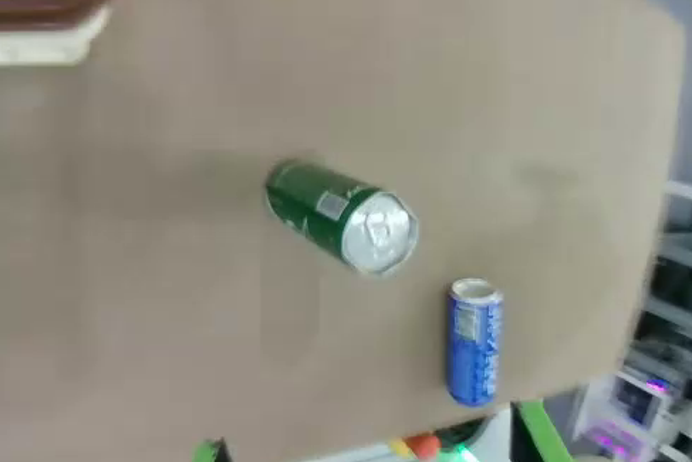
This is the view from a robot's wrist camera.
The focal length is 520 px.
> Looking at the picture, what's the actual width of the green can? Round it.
The estimated width of the green can is 2 inches.
